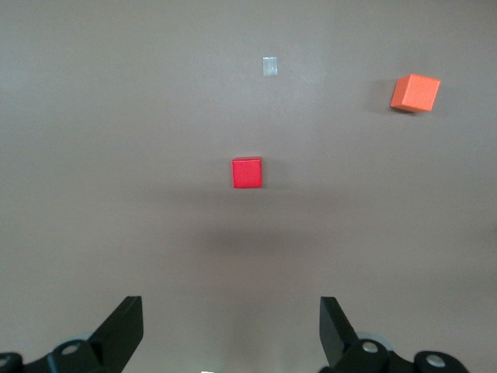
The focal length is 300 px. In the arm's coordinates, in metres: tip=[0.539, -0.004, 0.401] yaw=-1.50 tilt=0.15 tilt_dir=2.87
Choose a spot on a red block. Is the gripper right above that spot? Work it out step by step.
Red block: pixel (247, 167)
Where the gripper would land: (255, 178)
Offset right in the image ≈ -0.014 m
Offset up in the image ≈ 0.020 m
Image right, in the arm's axes = (cos(yaw), sin(yaw)) = (cos(-1.50), sin(-1.50)) = (0.071, -0.997)
Image up, in the arm's axes = (-sin(yaw), cos(yaw)) = (0.997, 0.071)
Move = offset right × image right + offset up × image up = -0.014 × (0.071, -0.997) + 0.020 × (0.997, 0.071) = (0.019, 0.015) m
New position = tip + move = (0.539, -0.004) + (0.019, 0.015) = (0.558, 0.011) m
Length of the move = √(0.019² + 0.015²) = 0.024 m
Lined up (within 0.02 m)? 0.024 ≥ 0.02, so no
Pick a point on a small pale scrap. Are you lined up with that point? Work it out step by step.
Small pale scrap: pixel (269, 62)
Where the gripper would land: (255, 178)
Offset right in the image ≈ 0.026 m
Offset up in the image ≈ 0.193 m
Image right, in the arm's axes = (cos(yaw), sin(yaw)) = (cos(-1.50), sin(-1.50)) = (0.071, -0.997)
Image up, in the arm's axes = (-sin(yaw), cos(yaw)) = (0.997, 0.071)
Move = offset right × image right + offset up × image up = 0.026 × (0.071, -0.997) + 0.193 × (0.997, 0.071) = (0.194, -0.012) m
New position = tip + move = (0.539, -0.004) + (0.194, -0.012) = (0.733, -0.016) m
Length of the move = √(0.194² + (-0.012)²) = 0.194 m
Lined up (within 0.02 m)? 0.194 ≥ 0.02, so no
